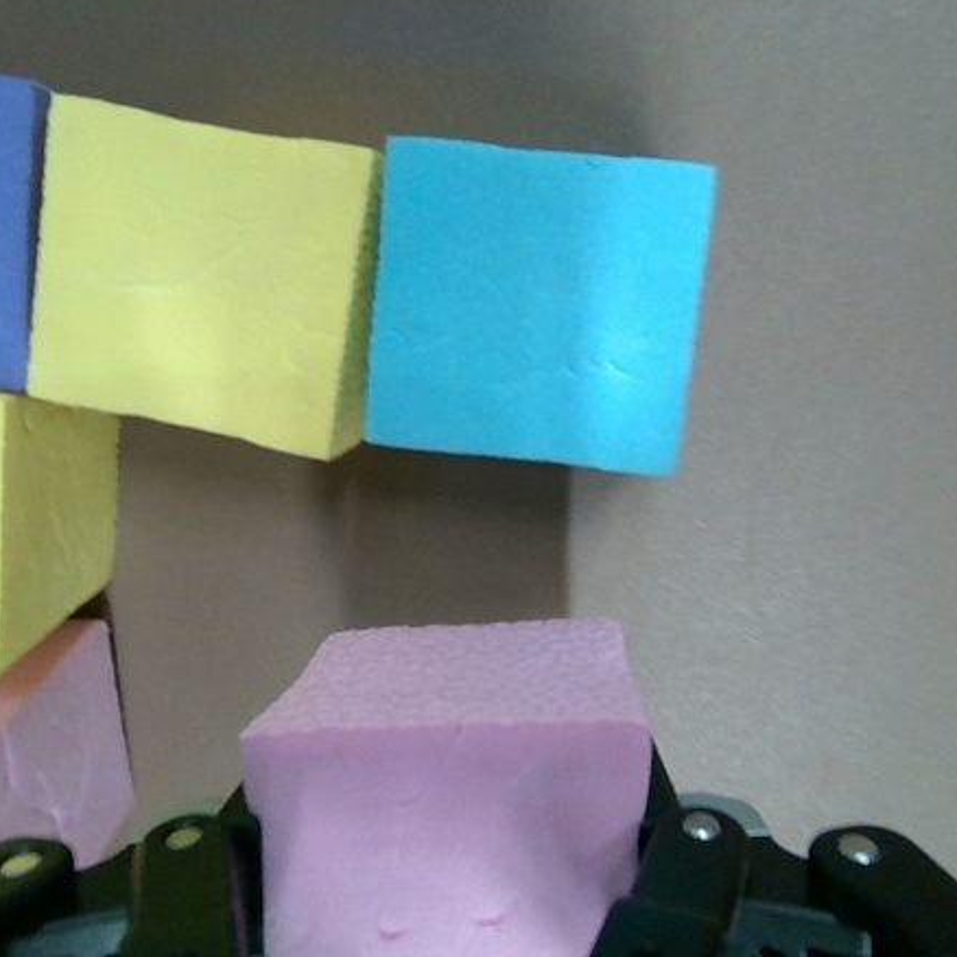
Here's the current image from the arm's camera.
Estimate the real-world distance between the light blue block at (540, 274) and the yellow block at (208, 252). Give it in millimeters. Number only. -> 62
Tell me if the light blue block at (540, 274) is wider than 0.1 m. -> no
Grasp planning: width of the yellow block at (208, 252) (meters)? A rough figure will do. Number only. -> 0.06
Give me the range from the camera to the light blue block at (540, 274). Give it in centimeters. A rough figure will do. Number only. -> 15
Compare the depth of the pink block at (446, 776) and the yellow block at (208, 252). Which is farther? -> yellow block
